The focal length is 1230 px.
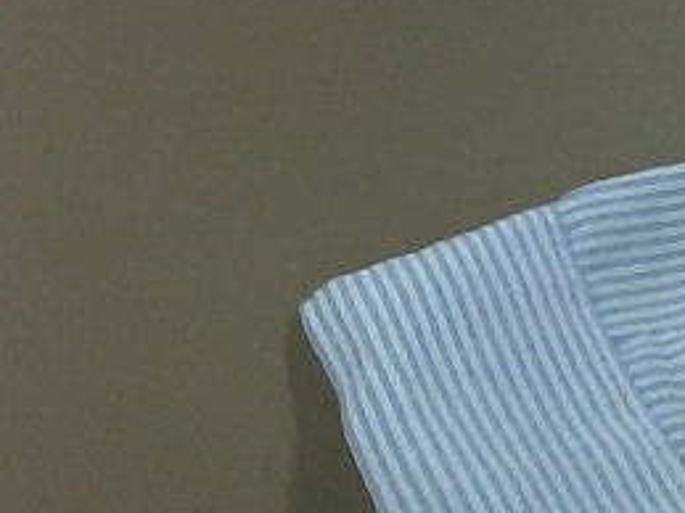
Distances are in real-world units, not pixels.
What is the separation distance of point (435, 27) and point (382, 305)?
5.9 centimetres

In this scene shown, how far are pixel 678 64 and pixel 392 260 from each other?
0.225 feet

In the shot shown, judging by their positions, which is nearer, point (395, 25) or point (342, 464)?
point (342, 464)

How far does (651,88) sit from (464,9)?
0.036 metres

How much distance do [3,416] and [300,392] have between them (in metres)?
0.042

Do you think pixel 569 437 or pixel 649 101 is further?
pixel 649 101

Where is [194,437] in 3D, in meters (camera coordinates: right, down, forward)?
(-0.021, 0.026, 0.183)

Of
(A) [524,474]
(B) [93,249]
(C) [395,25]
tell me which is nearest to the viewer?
(A) [524,474]

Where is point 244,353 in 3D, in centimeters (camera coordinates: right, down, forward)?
(-1.4, 1.5, 18.9)

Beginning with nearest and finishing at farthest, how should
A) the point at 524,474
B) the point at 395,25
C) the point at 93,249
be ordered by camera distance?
1. the point at 524,474
2. the point at 93,249
3. the point at 395,25

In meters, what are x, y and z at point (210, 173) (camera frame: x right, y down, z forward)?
(-0.021, -0.013, 0.203)

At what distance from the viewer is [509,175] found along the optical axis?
0.669 feet

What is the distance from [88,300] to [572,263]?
0.241ft

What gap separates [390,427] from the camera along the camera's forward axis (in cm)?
17.2

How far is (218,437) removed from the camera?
183 mm

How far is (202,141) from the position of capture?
206 mm

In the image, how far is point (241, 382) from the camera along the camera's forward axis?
0.612 feet

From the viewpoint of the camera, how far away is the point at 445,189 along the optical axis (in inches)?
7.98

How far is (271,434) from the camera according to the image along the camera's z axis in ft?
0.600

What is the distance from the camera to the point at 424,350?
0.589ft

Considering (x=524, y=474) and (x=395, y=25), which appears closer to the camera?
(x=524, y=474)

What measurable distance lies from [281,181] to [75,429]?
51 millimetres

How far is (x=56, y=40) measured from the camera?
0.215 metres
